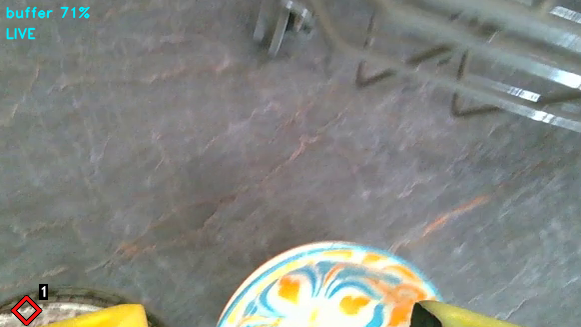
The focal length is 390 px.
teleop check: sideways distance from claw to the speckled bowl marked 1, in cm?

Measured left/right from the fingertips, the speckled bowl marked 1 sits 9.8 centimetres left.

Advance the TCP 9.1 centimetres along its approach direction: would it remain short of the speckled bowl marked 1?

no

